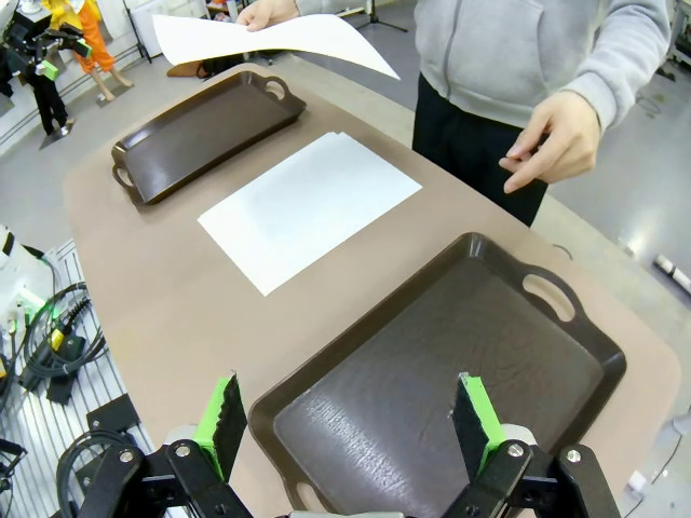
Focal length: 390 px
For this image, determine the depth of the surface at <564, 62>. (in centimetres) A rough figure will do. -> about 48 centimetres
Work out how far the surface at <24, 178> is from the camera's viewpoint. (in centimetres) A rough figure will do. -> about 244 centimetres
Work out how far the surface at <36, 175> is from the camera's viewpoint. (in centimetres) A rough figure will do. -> about 242 centimetres
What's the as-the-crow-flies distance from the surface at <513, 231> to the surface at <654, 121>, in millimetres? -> about 2714 millimetres
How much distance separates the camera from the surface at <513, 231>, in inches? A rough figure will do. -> about 21 inches
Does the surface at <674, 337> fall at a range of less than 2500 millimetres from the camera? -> yes
